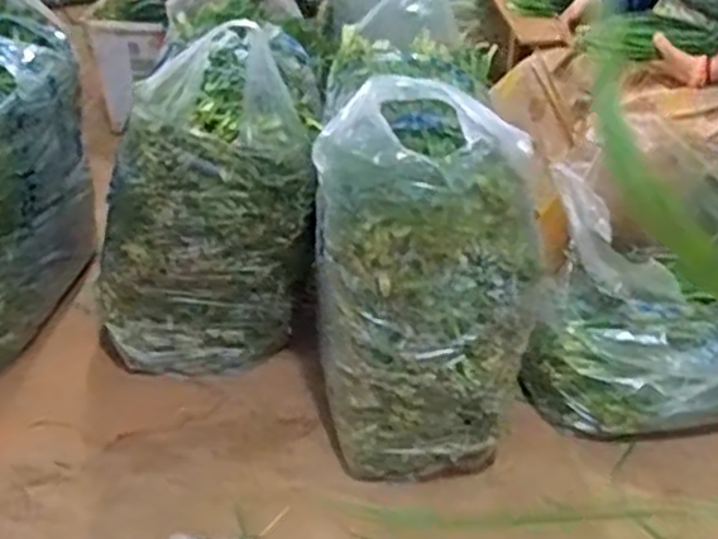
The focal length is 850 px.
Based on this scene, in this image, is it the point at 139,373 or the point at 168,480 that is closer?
the point at 168,480

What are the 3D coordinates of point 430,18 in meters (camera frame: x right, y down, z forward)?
(0.128, -0.448, 1.528)

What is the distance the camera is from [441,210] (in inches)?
46.86

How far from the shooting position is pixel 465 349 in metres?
1.28

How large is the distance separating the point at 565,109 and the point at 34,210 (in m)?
1.20

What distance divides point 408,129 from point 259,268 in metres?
0.44

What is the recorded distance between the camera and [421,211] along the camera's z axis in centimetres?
118.9

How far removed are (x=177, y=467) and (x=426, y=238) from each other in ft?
2.09

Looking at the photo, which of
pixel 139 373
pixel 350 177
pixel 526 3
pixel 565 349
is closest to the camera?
pixel 350 177

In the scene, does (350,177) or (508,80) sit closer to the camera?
(350,177)

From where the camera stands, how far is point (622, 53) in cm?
178.3

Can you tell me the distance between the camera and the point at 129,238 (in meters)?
1.56

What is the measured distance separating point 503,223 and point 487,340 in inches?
7.15

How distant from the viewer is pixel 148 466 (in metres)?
1.50

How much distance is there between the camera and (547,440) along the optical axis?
1519mm

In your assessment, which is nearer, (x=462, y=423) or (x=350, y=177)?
(x=350, y=177)

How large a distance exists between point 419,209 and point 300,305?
0.49 metres

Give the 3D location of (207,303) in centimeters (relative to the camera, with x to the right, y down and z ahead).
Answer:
(-28.6, 6.3, 161.3)

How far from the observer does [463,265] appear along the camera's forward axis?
1245 mm

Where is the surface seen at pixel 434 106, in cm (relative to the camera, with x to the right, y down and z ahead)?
(11.2, -24.2, 127.5)

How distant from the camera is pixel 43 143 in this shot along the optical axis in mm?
1610

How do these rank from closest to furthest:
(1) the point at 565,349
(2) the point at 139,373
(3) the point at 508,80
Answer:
(1) the point at 565,349 → (2) the point at 139,373 → (3) the point at 508,80

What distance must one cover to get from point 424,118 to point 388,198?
16.6cm
